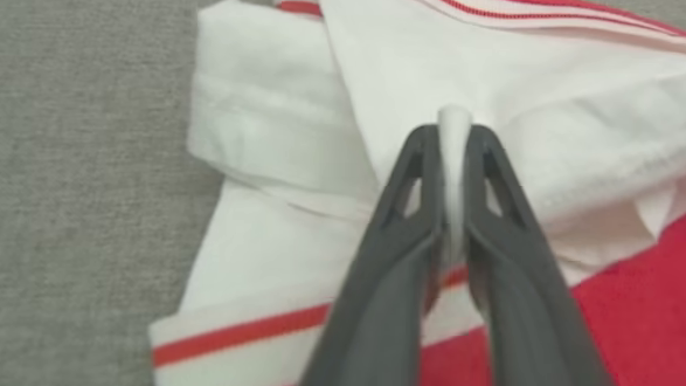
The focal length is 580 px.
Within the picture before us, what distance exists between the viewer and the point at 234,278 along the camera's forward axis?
0.462 ft

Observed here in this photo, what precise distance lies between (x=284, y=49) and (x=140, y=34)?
70 millimetres

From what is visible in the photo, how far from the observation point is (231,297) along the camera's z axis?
0.452 ft

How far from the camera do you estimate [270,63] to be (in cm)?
14.2

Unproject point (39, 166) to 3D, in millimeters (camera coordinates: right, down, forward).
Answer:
(-74, -7, 159)

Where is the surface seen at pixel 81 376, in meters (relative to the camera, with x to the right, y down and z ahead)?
(-0.051, 0.036, 0.132)

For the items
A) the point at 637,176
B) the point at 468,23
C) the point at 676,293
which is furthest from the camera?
the point at 468,23

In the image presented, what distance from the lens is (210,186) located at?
157 millimetres

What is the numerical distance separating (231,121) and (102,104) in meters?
0.047

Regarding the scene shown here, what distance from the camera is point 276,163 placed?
0.148 meters

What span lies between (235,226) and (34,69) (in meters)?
0.081

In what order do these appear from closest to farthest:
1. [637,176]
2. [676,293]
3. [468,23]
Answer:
[637,176], [676,293], [468,23]

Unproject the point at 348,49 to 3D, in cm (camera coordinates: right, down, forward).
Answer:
(0.1, -3.6, 14.5)

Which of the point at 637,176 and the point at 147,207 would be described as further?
the point at 147,207

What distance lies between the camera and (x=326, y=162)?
0.147 m

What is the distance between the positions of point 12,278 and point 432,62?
0.357ft

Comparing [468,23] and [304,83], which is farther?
[468,23]

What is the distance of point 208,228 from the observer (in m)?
0.148

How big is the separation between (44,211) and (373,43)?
0.287 feet

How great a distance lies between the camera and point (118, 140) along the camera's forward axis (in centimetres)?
16.4

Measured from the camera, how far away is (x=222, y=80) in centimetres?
14.4

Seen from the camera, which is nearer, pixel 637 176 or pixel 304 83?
pixel 637 176

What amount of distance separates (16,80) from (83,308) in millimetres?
75
